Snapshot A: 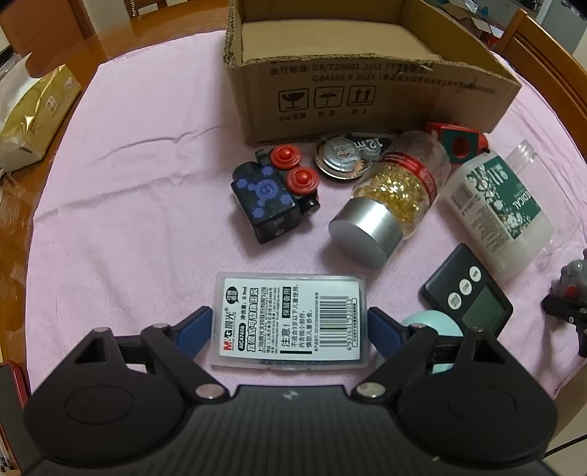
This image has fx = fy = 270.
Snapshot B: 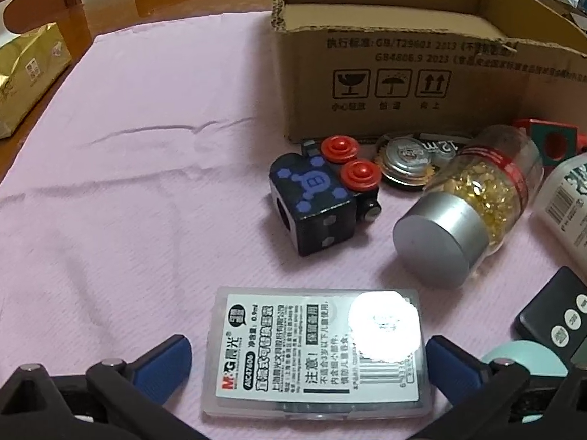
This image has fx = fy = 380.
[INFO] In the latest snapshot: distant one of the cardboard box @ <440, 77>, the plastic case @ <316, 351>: the cardboard box
